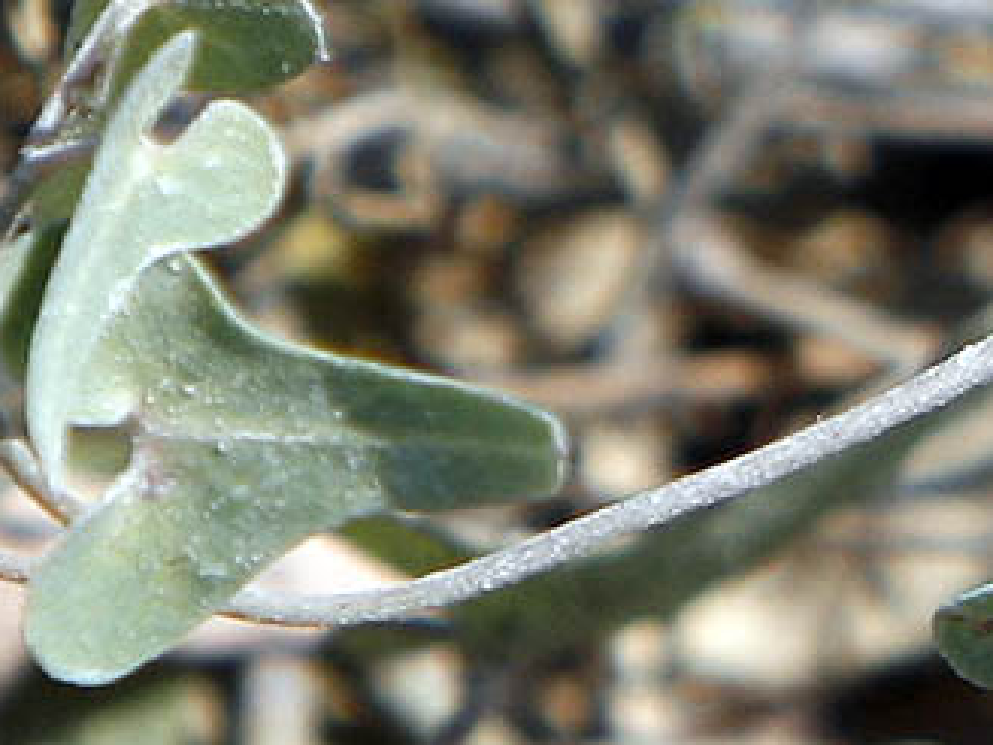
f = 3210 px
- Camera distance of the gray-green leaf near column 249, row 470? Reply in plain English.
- Roughly 0.132 metres from the viewpoint.
